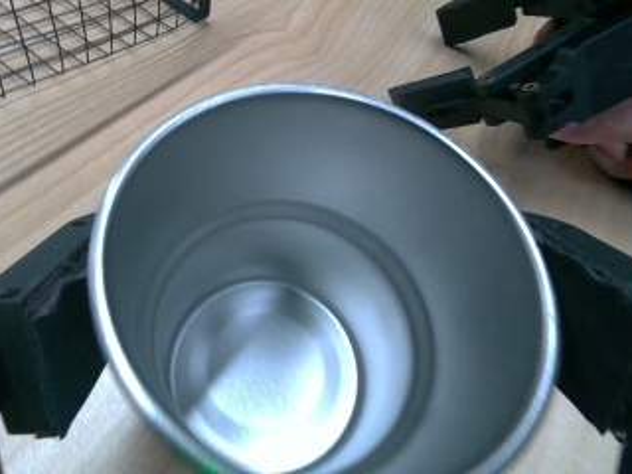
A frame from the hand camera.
**Question:** Tell me how far into the scene the point at 328,76 sits, measured from the camera. Answer in a sentence.
**Answer:** The camera's distance to the point at 328,76 comes out to 234 mm.

**Question:** Depth reading at the point at 18,70? Answer in a sentence.
**Answer:** The distance from the camera to the point at 18,70 is 181 mm.

**Question:** Checking: how far is the point at 234,48 from my camera right now? Answer in a sentence.
**Answer:** The distance between the lens and the point at 234,48 is 226 mm.

